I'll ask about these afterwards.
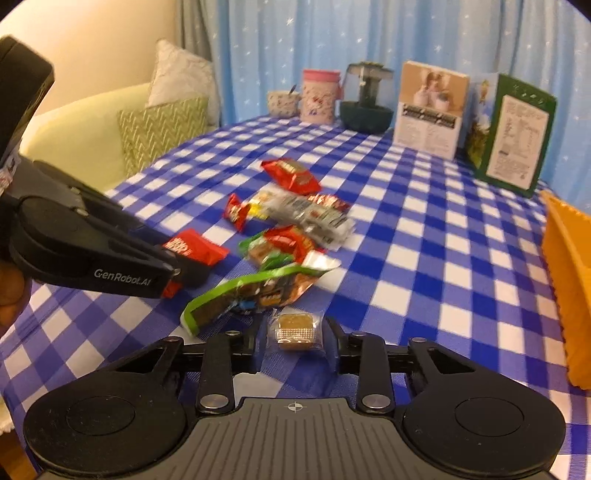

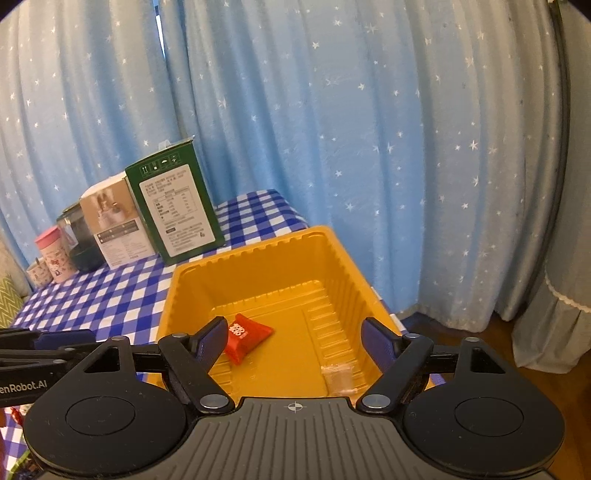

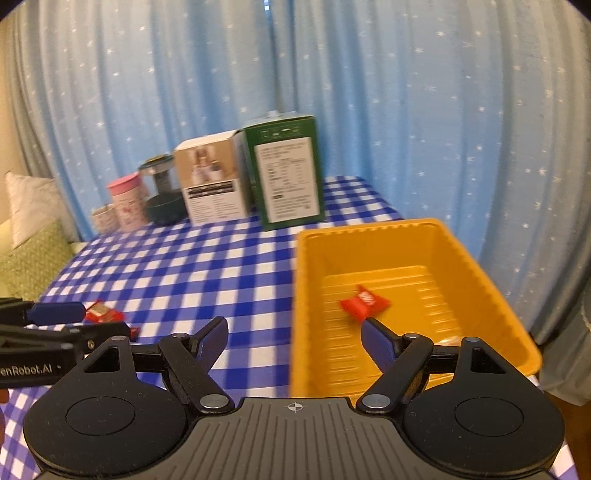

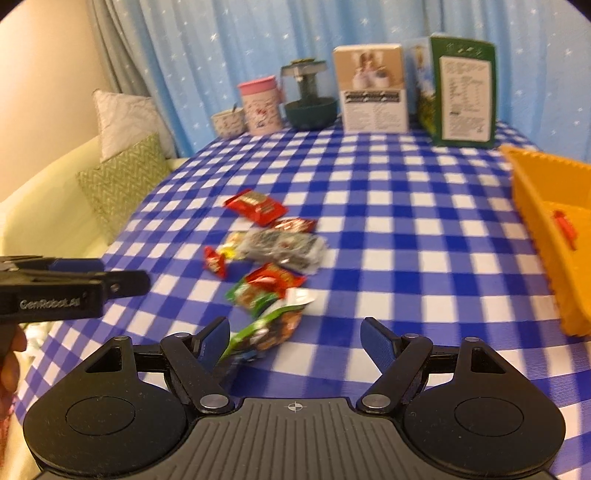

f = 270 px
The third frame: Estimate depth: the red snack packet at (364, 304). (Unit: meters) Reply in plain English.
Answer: About 0.299 metres.
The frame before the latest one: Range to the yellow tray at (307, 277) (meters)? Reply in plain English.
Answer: 0.311 metres.
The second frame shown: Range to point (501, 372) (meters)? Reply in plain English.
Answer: 0.060 metres, roughly.
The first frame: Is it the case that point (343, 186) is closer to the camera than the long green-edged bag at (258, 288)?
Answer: No.
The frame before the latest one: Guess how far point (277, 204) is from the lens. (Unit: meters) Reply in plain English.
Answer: Maybe 0.501 metres.
